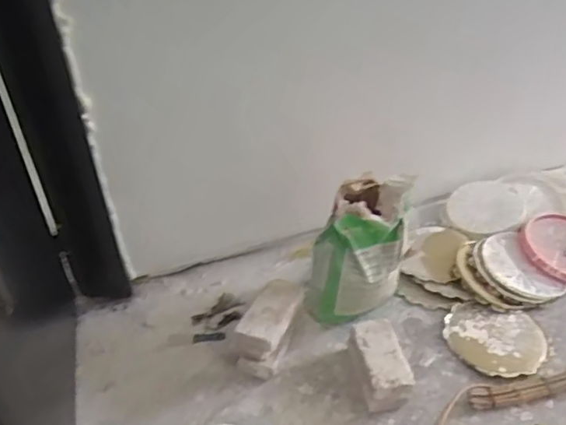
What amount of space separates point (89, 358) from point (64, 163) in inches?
22.24

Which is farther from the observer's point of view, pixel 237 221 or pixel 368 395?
pixel 237 221

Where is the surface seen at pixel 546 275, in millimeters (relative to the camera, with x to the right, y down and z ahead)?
(888, 211, 1898)

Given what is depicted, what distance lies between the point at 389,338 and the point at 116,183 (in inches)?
36.85

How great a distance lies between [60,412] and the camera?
4.906 ft

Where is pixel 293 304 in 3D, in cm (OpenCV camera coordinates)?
(3.0, 26.1, 164.0)

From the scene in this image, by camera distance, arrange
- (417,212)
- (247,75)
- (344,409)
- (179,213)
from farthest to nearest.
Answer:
(417,212)
(179,213)
(247,75)
(344,409)

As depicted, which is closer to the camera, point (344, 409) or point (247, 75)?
point (344, 409)

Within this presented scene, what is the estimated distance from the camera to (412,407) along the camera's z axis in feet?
5.081

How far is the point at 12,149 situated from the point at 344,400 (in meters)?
1.147

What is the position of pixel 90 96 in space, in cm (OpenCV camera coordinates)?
(-51.7, -31.3, 159.1)

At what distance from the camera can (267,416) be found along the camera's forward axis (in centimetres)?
159.2

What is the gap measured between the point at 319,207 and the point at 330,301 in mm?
417

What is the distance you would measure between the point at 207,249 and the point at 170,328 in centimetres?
31.3

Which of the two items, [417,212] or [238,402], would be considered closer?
[238,402]

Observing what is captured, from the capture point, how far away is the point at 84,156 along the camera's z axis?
170.7 cm

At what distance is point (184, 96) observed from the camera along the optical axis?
5.633ft

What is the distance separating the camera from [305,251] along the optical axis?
211.9 centimetres

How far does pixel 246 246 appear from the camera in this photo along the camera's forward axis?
7.003 feet

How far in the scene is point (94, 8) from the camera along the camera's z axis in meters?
1.458

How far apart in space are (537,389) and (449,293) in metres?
0.412

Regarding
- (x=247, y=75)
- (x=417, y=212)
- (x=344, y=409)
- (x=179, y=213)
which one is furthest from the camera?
(x=417, y=212)

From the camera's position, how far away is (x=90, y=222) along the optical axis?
1.841 m
